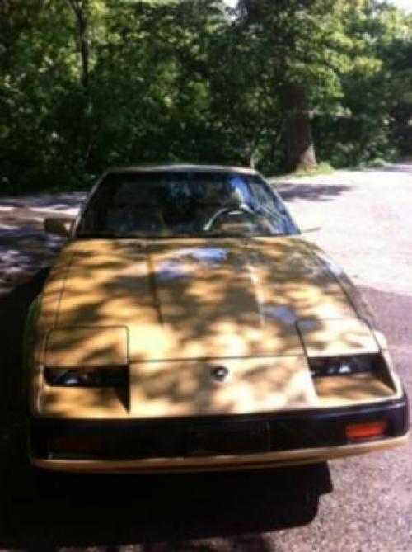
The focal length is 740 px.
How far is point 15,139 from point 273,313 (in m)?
18.2

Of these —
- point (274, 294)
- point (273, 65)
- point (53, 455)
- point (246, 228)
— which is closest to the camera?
point (53, 455)

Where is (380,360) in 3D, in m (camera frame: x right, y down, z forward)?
(0.74, 0.36, 3.16)

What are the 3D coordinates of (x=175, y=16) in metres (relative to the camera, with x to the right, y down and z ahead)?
(-0.76, -6.40, 18.25)

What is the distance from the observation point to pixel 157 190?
4848mm

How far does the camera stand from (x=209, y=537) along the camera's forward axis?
300cm

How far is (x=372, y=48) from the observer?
27.6 m

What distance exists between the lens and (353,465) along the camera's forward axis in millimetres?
3635

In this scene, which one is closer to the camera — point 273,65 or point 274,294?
point 274,294

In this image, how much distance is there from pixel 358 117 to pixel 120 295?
26.8m

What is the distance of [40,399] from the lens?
2883mm

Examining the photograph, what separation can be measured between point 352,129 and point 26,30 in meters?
13.6

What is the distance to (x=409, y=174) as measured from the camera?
2153 cm

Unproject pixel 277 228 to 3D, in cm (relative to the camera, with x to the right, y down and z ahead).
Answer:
(45, -30, 468)

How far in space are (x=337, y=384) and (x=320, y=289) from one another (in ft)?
2.19

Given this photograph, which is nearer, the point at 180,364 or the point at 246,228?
the point at 180,364

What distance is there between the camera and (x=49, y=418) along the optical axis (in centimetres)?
281

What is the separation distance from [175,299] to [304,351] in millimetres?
678

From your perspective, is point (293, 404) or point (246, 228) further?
point (246, 228)

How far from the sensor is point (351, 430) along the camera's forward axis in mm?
2955

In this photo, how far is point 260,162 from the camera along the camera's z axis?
2448 centimetres

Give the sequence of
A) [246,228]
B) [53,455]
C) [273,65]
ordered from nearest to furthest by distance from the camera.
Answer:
1. [53,455]
2. [246,228]
3. [273,65]

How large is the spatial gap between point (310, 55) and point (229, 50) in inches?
77.1
